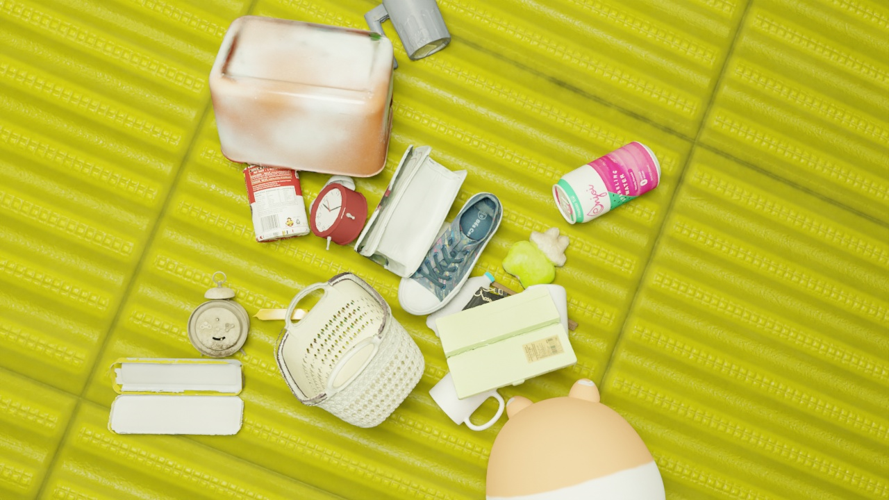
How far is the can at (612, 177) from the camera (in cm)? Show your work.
Opposite edges: (557, 207), (657, 159)
Real size across the line of sight ~ 18.7 cm
Size in the image = sqrt((657 - 557)**2 + (207 - 159)**2) = 111 px
Focal length ~ 640 px
Distance from the camera = focal length * real size / size in the image = 640 * 18.7 / 111 = 107.8 cm
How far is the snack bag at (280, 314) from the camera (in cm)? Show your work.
Opposite edges: (254, 314), (305, 314)
Real size across the line of sight ~ 8.4 cm
Size in the image = 305 - 254 = 51 px
Distance from the camera = focal length * real size / size in the image = 640 * 8.4 / 51 = 105.4 cm
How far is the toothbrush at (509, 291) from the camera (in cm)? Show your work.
Opposite edges: (493, 282), (576, 328)
Real size across the line of sight ~ 16.3 cm
Size in the image = sqrt((576 - 493)**2 + (328 - 282)**2) = 95 px
Distance from the camera = focal length * real size / size in the image = 640 * 16.3 / 95 = 109.8 cm
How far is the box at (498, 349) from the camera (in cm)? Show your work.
Opposite edges: (447, 363), (566, 322)
Real size across the line of sight ~ 19.1 cm
Size in the image = sqrt((566 - 447)**2 + (363 - 322)**2) = 126 px
Distance from the camera = focal length * real size / size in the image = 640 * 19.1 / 126 = 97.0 cm
